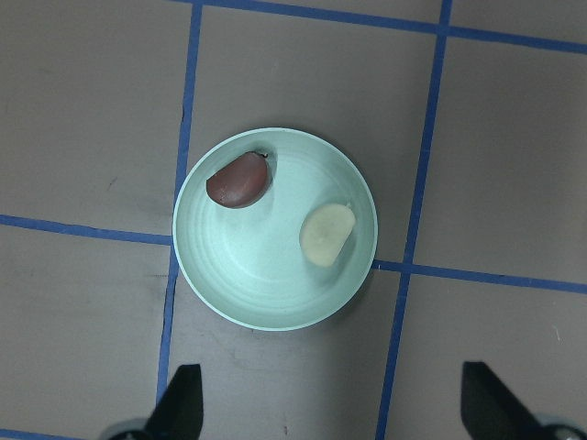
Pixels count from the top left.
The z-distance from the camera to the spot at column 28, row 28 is 42.3 cm.
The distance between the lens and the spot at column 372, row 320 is 45.3 cm.
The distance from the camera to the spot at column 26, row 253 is 44.8 cm.
